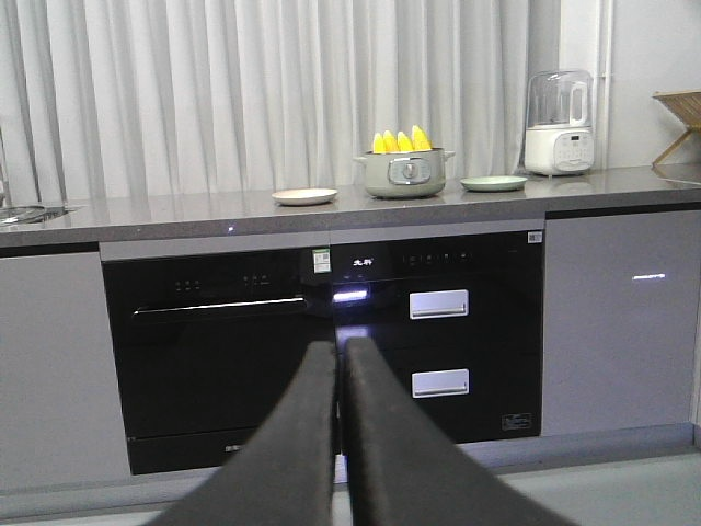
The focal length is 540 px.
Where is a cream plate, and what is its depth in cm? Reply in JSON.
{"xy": [302, 196], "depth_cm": 166.1}
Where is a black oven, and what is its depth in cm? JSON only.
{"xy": [213, 331], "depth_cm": 143.5}
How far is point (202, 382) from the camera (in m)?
1.462
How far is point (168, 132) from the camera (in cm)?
196.3
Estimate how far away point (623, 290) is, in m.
1.519
